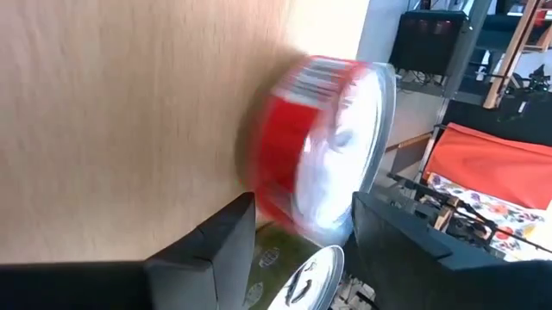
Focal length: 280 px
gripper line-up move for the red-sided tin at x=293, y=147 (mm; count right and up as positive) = (-6, 21)
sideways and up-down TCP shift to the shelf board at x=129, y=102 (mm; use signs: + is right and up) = (-58, 40)
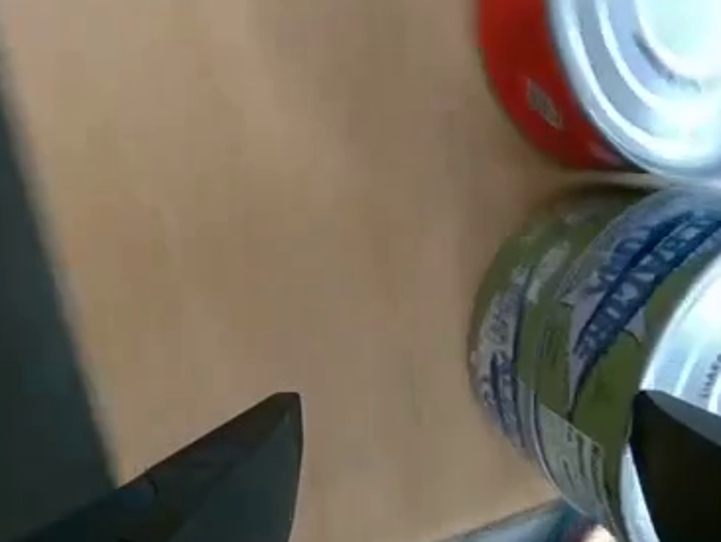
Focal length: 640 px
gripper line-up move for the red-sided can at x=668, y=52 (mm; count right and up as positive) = (44, 59)
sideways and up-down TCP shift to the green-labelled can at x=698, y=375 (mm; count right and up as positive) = (43, 1)
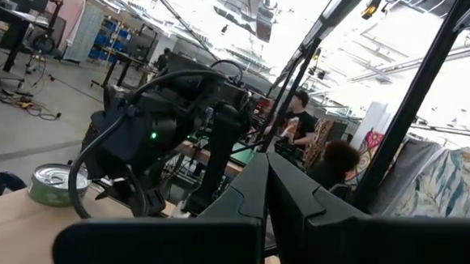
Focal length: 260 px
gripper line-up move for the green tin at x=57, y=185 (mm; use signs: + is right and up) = (-307, -180)
